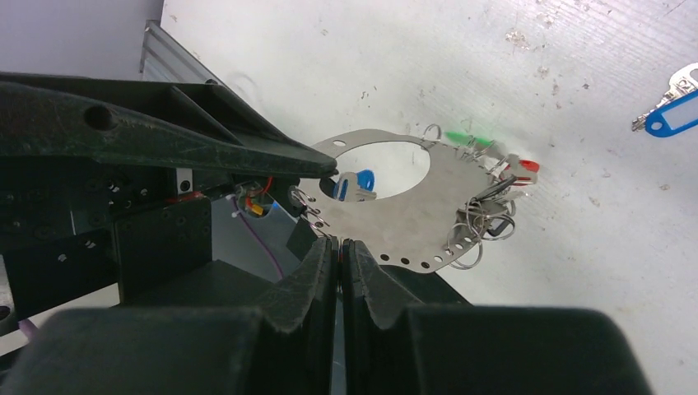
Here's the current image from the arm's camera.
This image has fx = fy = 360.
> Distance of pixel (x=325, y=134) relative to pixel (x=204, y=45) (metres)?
0.24m
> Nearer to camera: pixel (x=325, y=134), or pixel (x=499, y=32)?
pixel (x=499, y=32)
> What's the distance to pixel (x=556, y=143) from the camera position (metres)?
0.30m
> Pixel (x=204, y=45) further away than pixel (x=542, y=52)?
yes
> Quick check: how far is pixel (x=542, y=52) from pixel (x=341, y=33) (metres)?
0.20m
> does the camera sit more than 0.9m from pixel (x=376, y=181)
no
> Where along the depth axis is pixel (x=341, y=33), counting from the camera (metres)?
0.38m
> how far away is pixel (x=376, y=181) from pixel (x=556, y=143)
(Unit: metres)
0.18m
